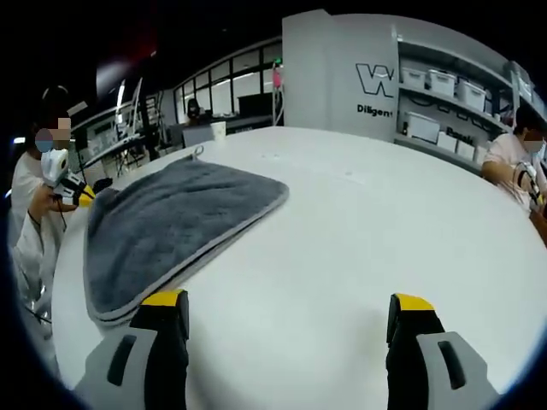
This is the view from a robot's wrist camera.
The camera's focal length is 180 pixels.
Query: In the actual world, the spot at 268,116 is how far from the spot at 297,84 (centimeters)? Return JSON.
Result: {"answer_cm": 70.7}
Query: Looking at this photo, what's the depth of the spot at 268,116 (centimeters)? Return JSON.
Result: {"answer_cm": 257.0}
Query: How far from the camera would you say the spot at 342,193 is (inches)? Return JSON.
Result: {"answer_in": 11.0}
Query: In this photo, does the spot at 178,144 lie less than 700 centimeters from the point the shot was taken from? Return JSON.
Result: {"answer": true}
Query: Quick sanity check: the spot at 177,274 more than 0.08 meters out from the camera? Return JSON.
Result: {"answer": true}
